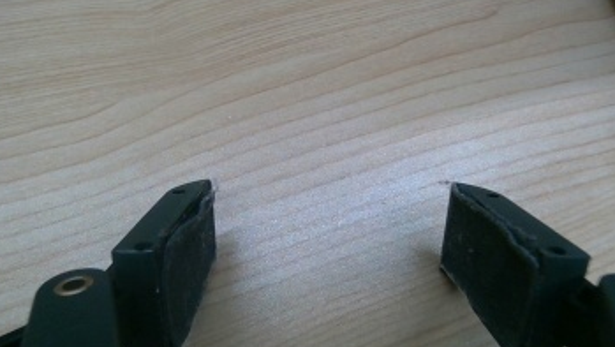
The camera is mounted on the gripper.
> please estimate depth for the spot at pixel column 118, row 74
5.5 in.
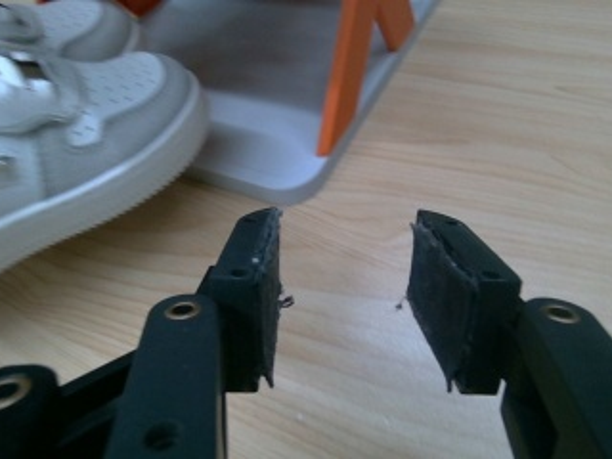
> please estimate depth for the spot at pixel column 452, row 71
10.6 in.
